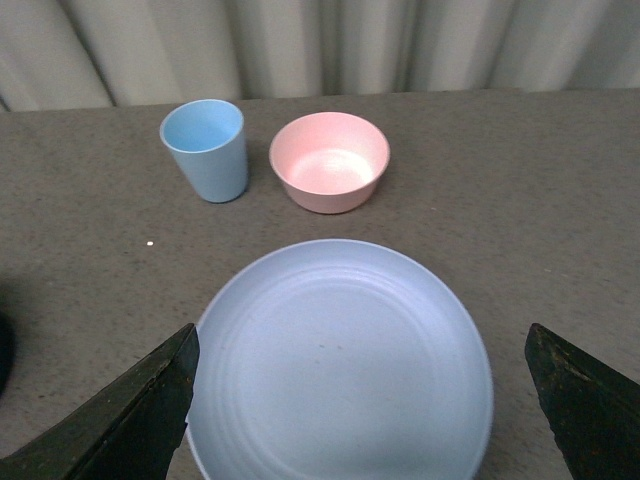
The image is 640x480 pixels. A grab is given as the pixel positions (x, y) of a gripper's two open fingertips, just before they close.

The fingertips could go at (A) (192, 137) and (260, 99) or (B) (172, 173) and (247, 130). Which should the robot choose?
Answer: B

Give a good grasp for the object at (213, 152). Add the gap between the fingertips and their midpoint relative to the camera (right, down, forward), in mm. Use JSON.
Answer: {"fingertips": [[164, 161], [254, 136]], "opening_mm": 90, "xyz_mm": [-108, -94, 389]}

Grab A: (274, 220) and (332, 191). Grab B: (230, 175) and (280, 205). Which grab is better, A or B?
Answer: A

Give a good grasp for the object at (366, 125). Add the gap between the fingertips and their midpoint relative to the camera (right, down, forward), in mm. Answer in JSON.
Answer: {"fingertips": [[339, 166], [395, 154]], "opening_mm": 64, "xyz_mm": [50, -91, 427]}

